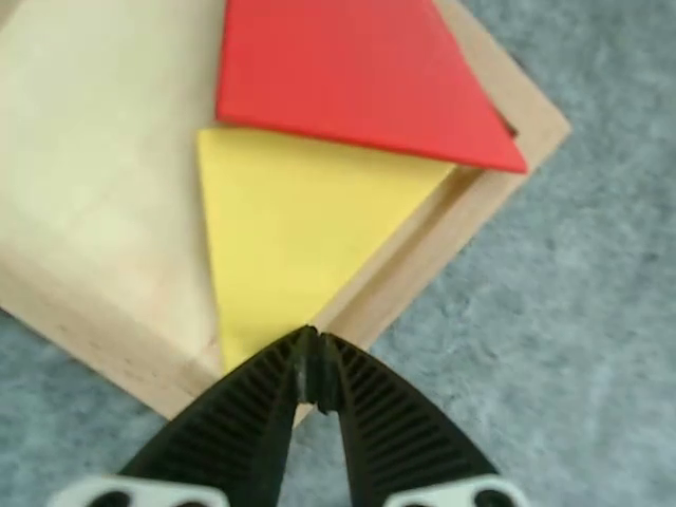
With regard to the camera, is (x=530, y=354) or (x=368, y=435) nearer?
(x=368, y=435)

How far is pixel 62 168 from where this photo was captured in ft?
0.351

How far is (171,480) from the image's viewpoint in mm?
76

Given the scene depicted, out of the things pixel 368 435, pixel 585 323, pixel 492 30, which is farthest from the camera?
pixel 585 323

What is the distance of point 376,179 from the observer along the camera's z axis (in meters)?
0.112

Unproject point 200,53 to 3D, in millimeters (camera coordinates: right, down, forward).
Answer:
(-33, -43, 104)

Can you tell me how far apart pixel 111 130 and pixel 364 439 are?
8.5 centimetres

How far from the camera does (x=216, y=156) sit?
0.108 meters

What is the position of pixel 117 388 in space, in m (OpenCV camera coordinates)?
(-0.060, 0.035, 0.124)

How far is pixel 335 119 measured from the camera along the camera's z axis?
0.341 feet

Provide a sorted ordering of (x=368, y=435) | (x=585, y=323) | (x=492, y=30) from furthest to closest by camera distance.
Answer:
(x=585, y=323) → (x=492, y=30) → (x=368, y=435)

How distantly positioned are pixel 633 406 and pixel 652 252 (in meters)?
0.047

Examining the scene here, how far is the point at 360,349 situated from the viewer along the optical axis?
0.367ft

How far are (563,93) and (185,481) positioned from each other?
0.379 ft

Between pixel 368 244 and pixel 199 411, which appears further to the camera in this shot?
pixel 368 244

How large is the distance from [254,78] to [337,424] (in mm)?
92

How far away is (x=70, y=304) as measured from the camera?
114 mm

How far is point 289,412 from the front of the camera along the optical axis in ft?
0.339

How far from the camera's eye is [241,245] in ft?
0.371

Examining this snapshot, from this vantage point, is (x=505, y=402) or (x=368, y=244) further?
(x=505, y=402)

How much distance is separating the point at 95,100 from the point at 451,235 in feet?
0.281

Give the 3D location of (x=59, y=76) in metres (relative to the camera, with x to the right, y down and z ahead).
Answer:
(-0.062, -0.038, 0.102)

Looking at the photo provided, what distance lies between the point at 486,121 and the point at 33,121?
10.0 cm
